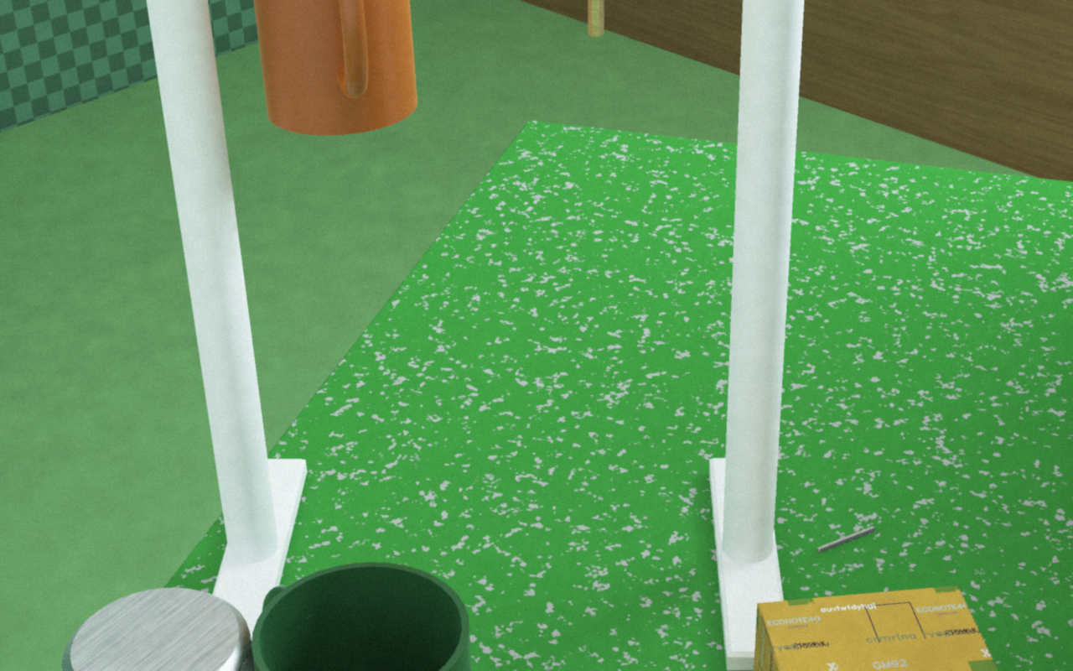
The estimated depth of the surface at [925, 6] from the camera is 3.22 metres.
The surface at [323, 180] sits 3.26 metres from the camera.
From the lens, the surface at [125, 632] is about 0.69 metres away.
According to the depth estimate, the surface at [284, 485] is 0.94 metres from the camera.
